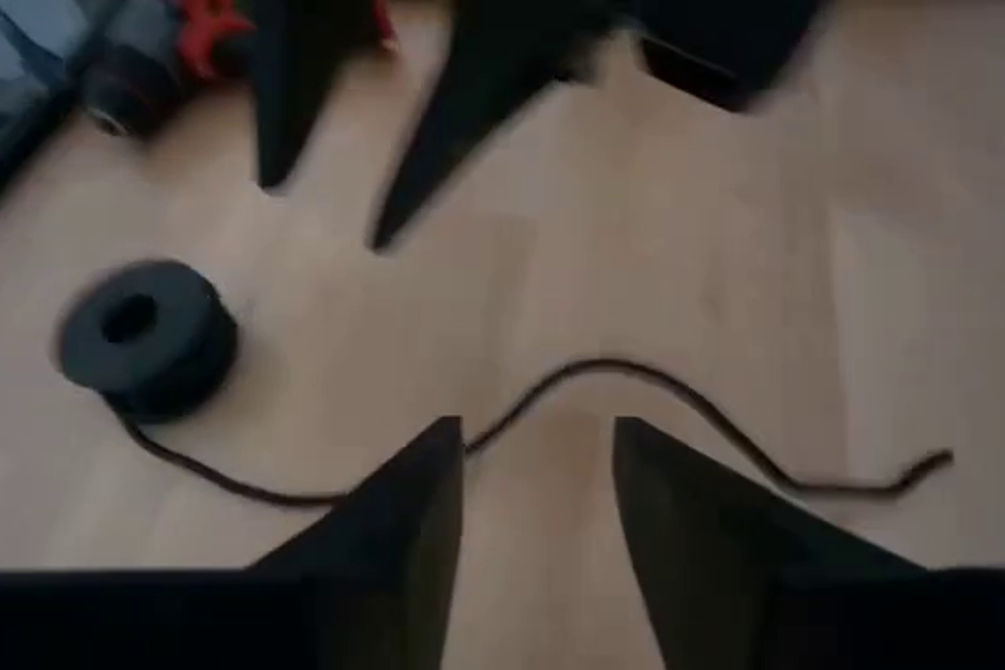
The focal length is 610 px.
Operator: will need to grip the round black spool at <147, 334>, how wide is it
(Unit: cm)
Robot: 7.3
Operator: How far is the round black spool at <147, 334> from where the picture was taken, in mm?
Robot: 253
